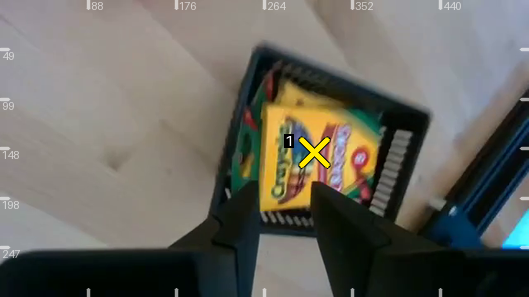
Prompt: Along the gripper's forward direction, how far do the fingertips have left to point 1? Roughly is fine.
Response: 76 mm.

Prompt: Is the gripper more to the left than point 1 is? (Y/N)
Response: Y.

